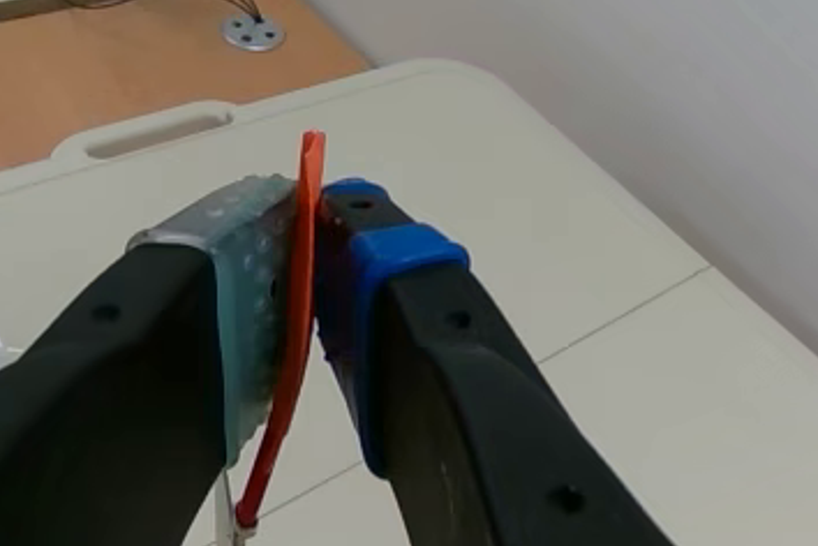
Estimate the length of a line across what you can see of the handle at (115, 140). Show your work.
Actual size ≈ 12.9 cm
Edge pixels: (51, 158), (234, 108)
Apparent size = √((234 − 51)² + (158 − 108)²) = 190 px
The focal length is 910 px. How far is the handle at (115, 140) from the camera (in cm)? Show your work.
Depth = focal length × actual size ÷ apparent size = 910 × 12.9 ÷ 190 = 61.8 cm
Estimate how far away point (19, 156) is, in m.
0.86
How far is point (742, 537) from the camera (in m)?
0.48
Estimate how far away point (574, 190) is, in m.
0.65
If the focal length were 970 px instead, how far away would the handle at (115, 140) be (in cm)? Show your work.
Depth = focal length × actual size ÷ apparent size = 970 × 12.9 ÷ 190 = 65.9 cm
